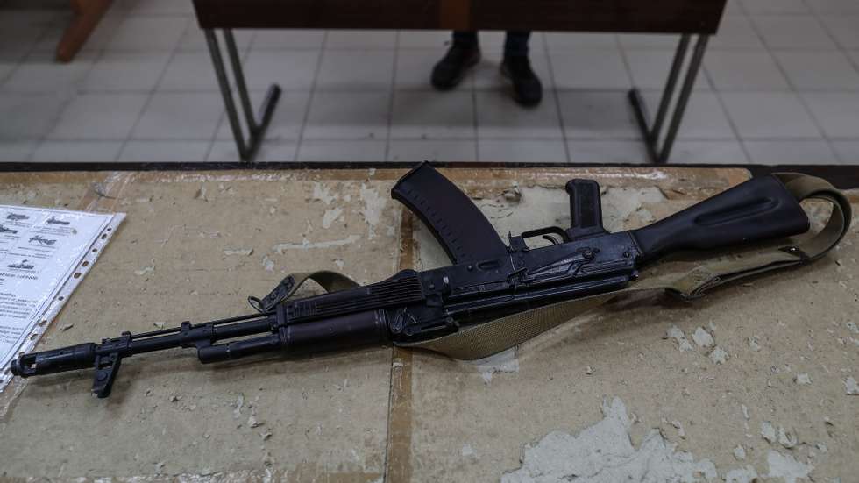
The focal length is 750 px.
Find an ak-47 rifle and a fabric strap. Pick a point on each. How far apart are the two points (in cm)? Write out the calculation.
Ak-47 rifle: at (484, 280), depth ≈ 85.0 cm
Fabric strap: at (647, 282), depth ≈ 87.5 cm
Gap across the image ≈ 19.2 cm
Depth gap = 87.5 - 85.0 = 2.5 cm
Straight-line distance = √(gap across the image² + depth gap²) = √(19.2² + 2.5²) = 19.4 cm
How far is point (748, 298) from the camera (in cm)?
89.5
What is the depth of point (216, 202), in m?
0.992
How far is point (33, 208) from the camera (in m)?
0.975
